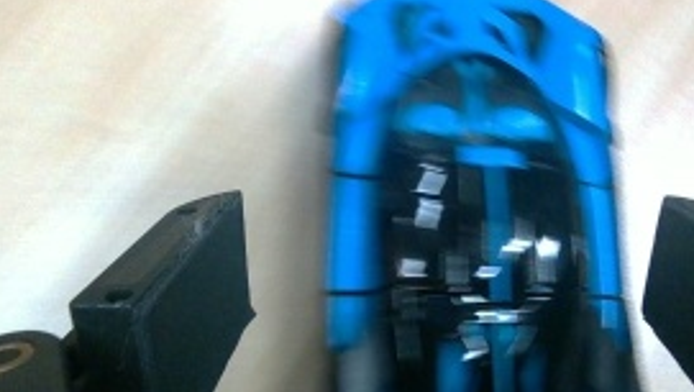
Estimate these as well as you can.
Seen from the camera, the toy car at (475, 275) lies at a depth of 0.09 m.
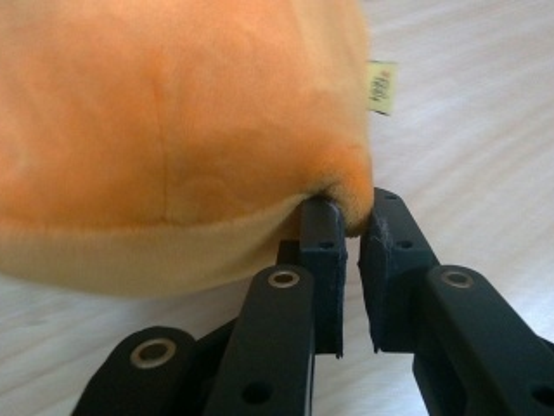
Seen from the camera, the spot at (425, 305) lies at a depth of 0.07 m.
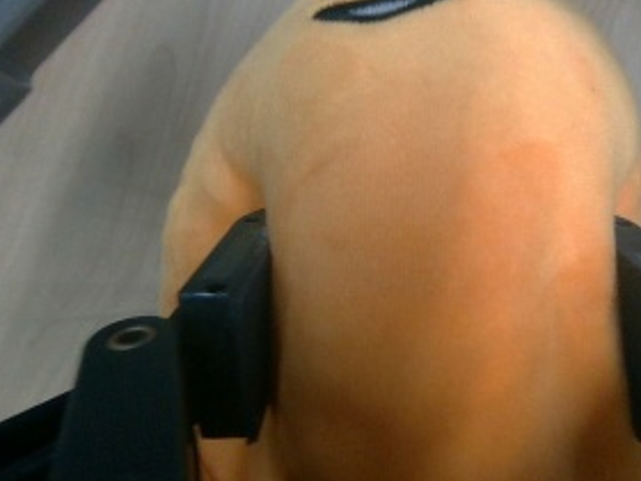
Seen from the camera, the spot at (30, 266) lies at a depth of 0.23 m.
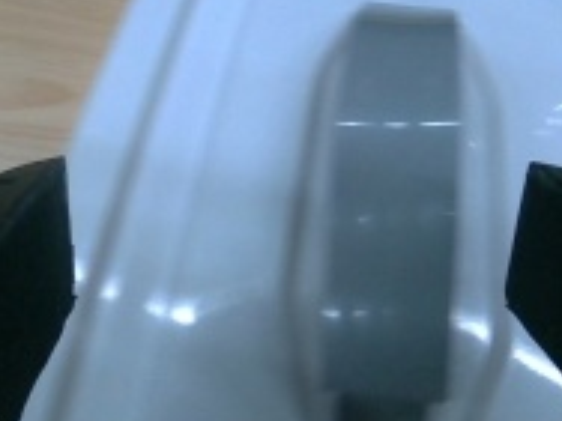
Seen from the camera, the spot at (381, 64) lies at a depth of 0.14 m.
